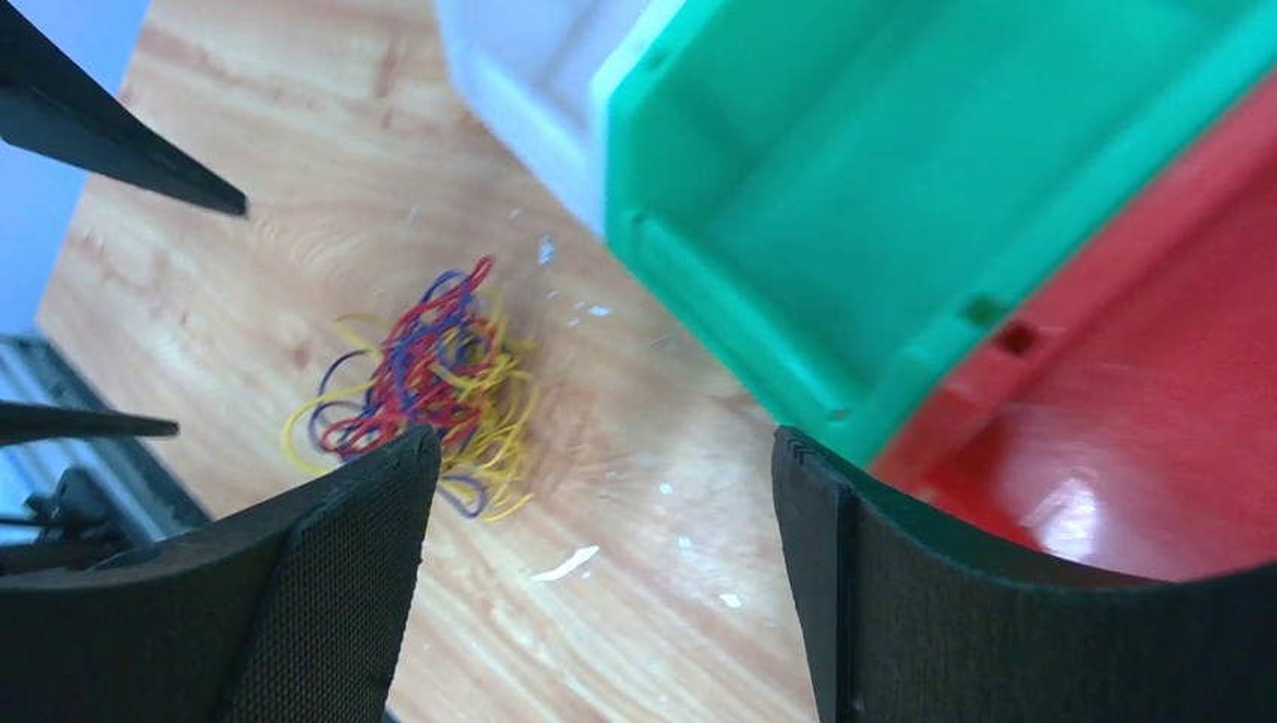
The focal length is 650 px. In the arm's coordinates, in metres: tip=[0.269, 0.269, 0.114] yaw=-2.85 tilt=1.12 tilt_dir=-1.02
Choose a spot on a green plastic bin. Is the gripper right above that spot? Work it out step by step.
Green plastic bin: pixel (875, 151)
Going straight down, the gripper lands at: (746, 459)
Offset right in the picture ≈ 0.053 m
Offset up in the picture ≈ 0.106 m
Picture right, in the arm's axes = (cos(yaw), sin(yaw)) = (cos(-2.85), sin(-2.85)) = (-0.958, -0.287)
Picture up, in the arm's axes = (-sin(yaw), cos(yaw)) = (0.287, -0.958)
Move = offset right * picture right + offset up * picture up = 0.053 * (-0.958, -0.287) + 0.106 * (0.287, -0.958) = (-0.020, -0.117) m
New position = tip + move = (0.269, 0.269) + (-0.020, -0.117) = (0.249, 0.152) m
Distance to move = sqrt((-0.020)^2 + (-0.117)^2) = 0.119 m
Lined up (within 0.02 m)? 0.119 >= 0.02, so no
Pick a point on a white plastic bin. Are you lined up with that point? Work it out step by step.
White plastic bin: pixel (542, 53)
Going straight down, the gripper lands at: (746, 459)
Offset right in the picture ≈ -0.087 m
Offset up in the picture ≈ 0.186 m
Picture right, in the arm's axes = (cos(yaw), sin(yaw)) = (cos(-2.85), sin(-2.85)) = (-0.958, -0.287)
Picture up, in the arm's axes = (-sin(yaw), cos(yaw)) = (0.287, -0.958)
Move = offset right * picture right + offset up * picture up = -0.087 * (-0.958, -0.287) + 0.186 * (0.287, -0.958) = (0.137, -0.153) m
New position = tip + move = (0.269, 0.269) + (0.137, -0.153) = (0.406, 0.116) m
Distance to move = sqrt(0.137^2 + (-0.153)^2) = 0.205 m
Lined up (within 0.02 m)? 0.205 >= 0.02, so no
